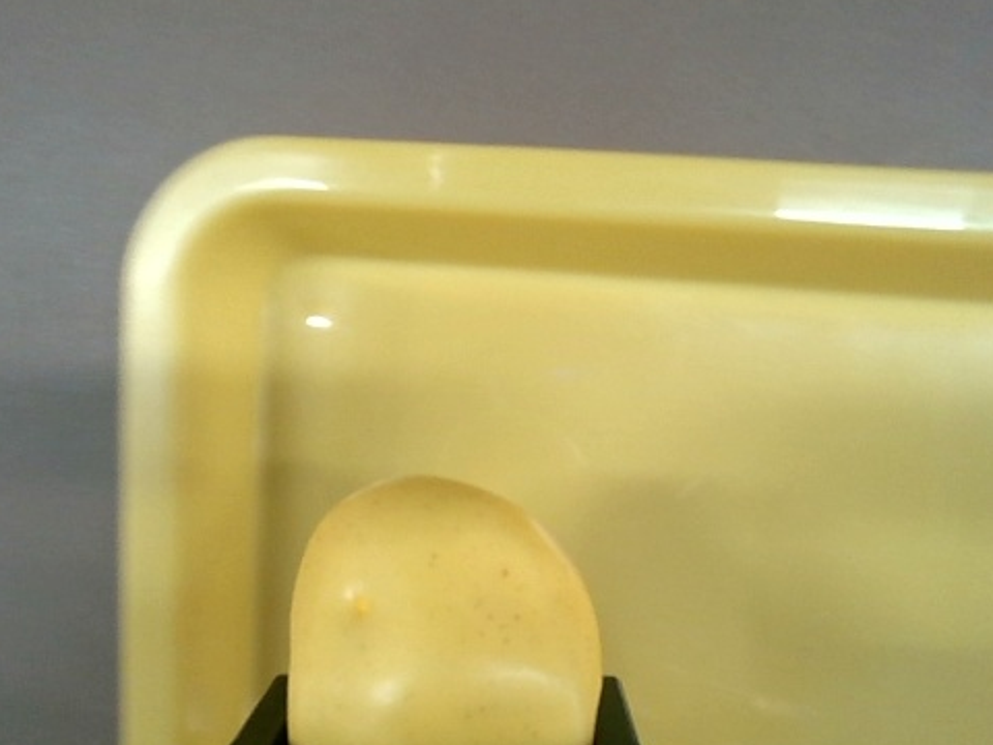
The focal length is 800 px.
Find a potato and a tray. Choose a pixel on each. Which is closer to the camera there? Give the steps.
Potato: at (441, 632), depth ≈ 11.4 cm
Tray: at (824, 414), depth ≈ 20.5 cm
Depths: 11.4 < 20.5
Closer to the camera: potato
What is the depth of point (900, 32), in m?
0.183
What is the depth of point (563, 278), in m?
0.210
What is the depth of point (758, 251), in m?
0.189
